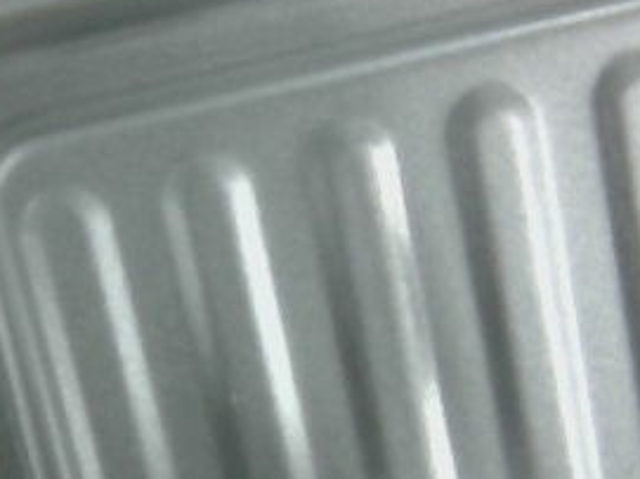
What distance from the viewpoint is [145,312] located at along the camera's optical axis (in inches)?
6.01

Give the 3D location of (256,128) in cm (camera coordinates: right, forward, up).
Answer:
(-0.9, 15.1, 1.5)

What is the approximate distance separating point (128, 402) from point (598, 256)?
0.07 m

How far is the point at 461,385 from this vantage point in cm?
15.8

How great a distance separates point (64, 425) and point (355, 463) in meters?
0.04

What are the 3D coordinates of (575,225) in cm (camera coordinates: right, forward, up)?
(3.5, 15.6, 0.2)

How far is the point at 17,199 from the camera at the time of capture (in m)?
0.15

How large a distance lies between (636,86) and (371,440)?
0.06 meters

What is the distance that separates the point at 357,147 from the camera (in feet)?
0.50

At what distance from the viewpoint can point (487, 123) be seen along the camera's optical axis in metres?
0.15

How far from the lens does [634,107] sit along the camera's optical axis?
0.509ft

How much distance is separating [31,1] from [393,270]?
60 mm

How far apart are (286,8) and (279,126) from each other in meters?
0.02

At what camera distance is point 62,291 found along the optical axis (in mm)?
151

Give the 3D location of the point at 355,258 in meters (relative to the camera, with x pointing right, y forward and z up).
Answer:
(0.005, 0.154, -0.003)

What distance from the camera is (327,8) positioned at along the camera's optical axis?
0.492ft

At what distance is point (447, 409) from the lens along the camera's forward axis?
0.16 meters

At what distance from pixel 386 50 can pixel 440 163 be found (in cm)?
1.7
